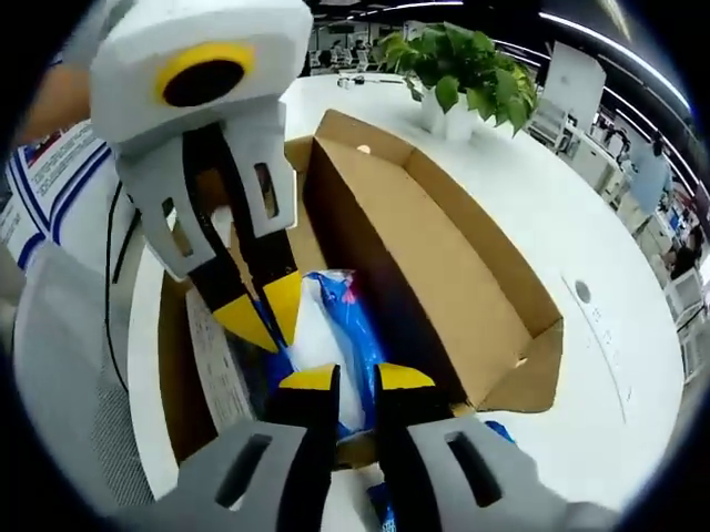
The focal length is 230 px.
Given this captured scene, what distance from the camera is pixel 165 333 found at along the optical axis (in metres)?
0.106

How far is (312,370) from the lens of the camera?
9.6 centimetres

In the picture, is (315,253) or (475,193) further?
(475,193)

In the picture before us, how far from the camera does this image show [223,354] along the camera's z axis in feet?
0.395

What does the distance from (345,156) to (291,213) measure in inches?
6.06

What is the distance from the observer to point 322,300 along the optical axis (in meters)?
0.166

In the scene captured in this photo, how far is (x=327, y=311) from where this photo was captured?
6.35 inches

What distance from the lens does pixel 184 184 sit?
0.073 metres

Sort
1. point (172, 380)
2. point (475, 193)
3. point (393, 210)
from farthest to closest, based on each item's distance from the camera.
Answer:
1. point (475, 193)
2. point (393, 210)
3. point (172, 380)

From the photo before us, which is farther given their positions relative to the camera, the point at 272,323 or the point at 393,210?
the point at 393,210

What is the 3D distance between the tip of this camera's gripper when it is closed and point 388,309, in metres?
0.035

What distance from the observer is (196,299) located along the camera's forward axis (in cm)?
14.0

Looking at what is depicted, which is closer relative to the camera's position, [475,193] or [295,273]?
[295,273]

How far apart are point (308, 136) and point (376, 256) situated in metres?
0.179

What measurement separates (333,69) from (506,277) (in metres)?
6.055

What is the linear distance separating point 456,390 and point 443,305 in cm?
5.0

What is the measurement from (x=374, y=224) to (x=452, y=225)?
144 mm

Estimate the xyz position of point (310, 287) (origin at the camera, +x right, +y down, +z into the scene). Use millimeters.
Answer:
(-34, 19, 169)

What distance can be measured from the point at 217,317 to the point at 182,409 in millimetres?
70

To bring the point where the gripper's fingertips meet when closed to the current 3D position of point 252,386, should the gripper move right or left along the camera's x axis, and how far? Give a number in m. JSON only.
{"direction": "left", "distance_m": 0.081}

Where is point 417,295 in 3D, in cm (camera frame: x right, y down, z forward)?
(3.3, 1.8, 12.2)

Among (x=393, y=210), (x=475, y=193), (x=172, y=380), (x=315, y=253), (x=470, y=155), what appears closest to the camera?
(x=172, y=380)

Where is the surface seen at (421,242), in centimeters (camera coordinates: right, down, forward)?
(4.9, -1.5, 17.2)

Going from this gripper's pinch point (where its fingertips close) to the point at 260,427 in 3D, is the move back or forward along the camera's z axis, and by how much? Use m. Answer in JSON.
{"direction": "back", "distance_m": 0.073}

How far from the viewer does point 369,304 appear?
17.4cm

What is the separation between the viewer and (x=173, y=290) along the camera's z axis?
13.2 centimetres

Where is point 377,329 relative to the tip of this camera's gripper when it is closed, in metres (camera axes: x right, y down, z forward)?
(0.004, -0.007, 0.035)
